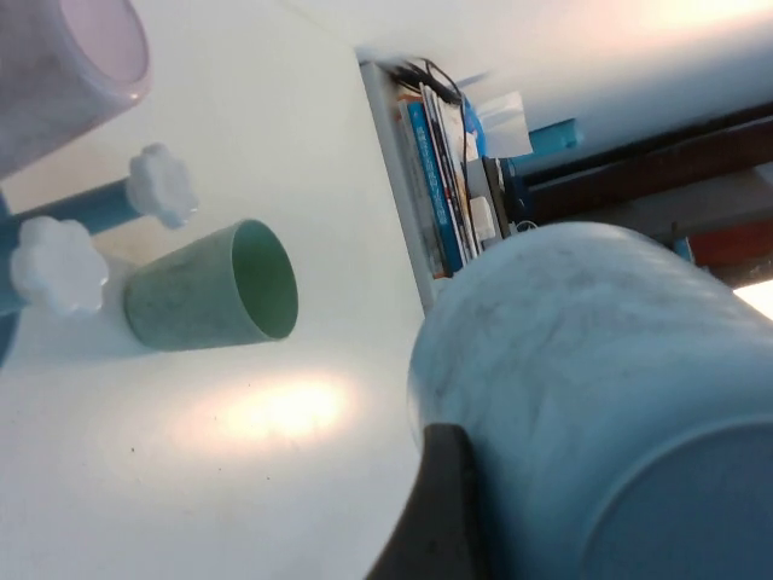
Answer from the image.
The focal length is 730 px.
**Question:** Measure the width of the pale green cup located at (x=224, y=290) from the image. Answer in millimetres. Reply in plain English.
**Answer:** Measured across, the pale green cup located at (x=224, y=290) comes to 64 mm.

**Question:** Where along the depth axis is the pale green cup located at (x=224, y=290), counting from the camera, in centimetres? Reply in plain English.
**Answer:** The pale green cup located at (x=224, y=290) sits 40.9 cm from the camera.

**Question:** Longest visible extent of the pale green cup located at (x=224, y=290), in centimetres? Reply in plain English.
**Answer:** Measured along its longest side, the pale green cup located at (x=224, y=290) is about 10.6 cm.

